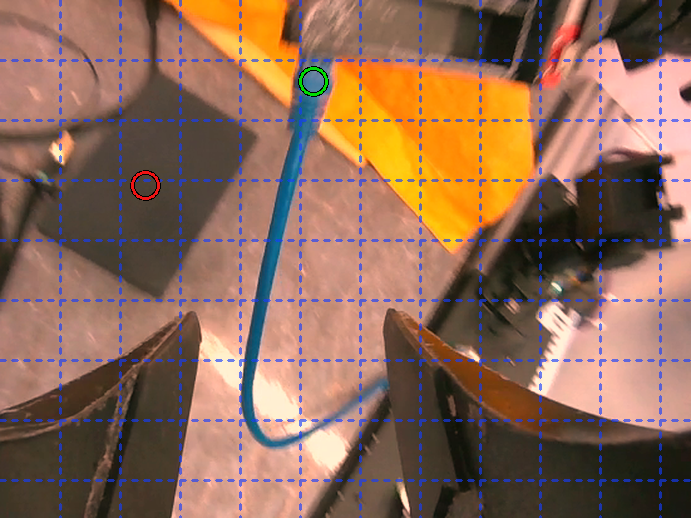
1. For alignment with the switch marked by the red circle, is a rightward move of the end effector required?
nope
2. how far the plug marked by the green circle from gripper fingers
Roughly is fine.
9 cm
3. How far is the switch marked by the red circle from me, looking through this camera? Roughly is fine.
37 cm
